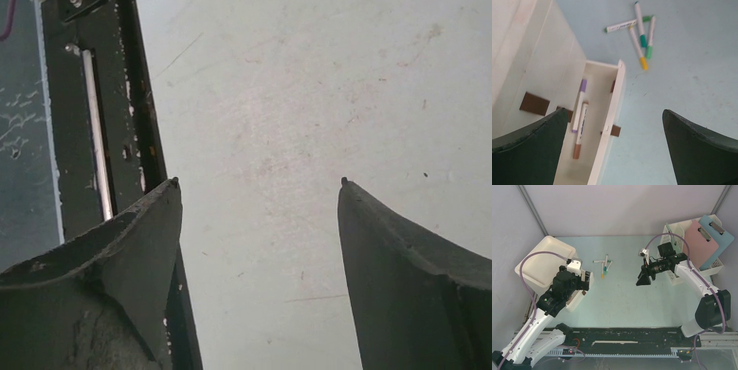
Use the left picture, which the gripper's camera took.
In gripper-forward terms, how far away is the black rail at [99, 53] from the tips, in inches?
11.2 inches
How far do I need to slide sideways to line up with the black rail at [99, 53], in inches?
7.1 inches to the left
